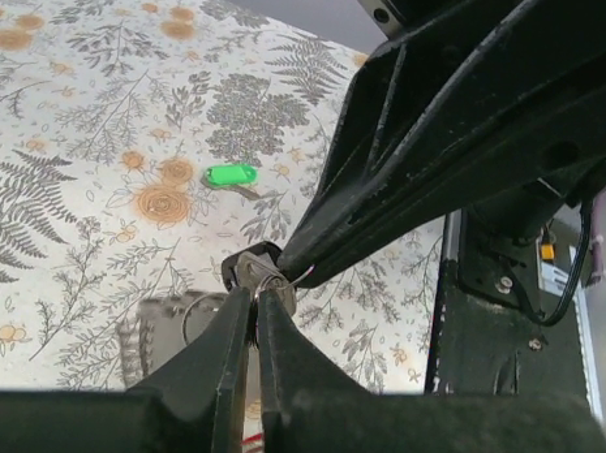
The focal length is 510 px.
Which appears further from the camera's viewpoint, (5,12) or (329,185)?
(5,12)

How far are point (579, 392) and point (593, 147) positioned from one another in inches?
12.94

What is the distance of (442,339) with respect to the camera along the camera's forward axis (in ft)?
1.28

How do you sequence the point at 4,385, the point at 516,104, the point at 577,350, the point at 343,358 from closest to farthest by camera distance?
the point at 516,104 < the point at 4,385 < the point at 343,358 < the point at 577,350

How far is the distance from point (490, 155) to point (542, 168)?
14mm

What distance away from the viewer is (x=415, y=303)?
40.9cm

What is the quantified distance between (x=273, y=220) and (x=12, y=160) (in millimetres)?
216

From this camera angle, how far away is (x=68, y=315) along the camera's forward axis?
12.52 inches

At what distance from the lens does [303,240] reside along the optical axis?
0.15 meters

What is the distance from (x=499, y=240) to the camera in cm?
47.0

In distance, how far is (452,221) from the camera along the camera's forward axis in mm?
485

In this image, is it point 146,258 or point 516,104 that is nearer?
point 516,104

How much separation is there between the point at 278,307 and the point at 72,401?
0.09 m

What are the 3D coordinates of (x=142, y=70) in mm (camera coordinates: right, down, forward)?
(-166, -161, 514)

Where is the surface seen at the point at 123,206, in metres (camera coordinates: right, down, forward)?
(-0.142, -0.016, 0.390)

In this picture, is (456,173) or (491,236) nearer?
(456,173)

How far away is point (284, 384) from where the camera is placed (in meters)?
0.08

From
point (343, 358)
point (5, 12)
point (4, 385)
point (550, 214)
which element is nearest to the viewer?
point (4, 385)

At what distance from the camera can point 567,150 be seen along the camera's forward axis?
130 millimetres

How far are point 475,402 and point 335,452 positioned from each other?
0.034 ft

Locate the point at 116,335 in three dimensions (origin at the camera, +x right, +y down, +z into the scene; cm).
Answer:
(-12.1, 7.1, 31.9)

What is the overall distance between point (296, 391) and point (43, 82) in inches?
19.02

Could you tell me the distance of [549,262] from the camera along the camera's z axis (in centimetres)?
49.0
